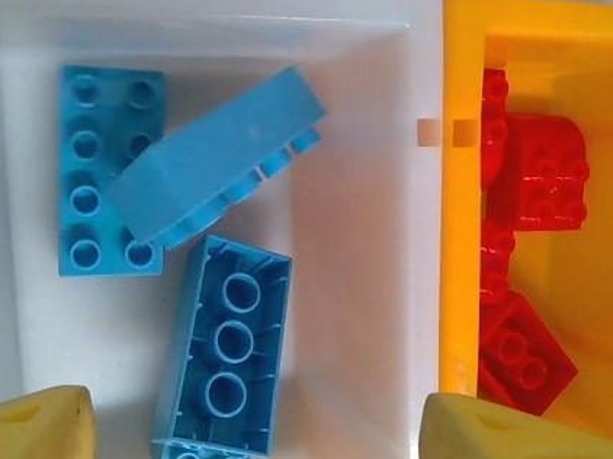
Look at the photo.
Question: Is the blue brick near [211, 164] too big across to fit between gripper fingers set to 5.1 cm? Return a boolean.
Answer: False

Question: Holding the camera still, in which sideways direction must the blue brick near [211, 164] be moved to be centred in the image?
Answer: Right.

